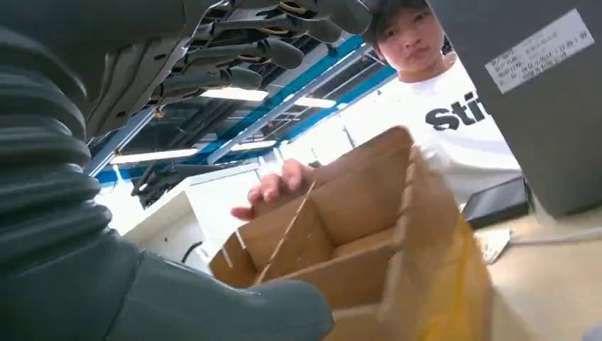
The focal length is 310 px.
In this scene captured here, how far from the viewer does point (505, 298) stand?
0.713ft
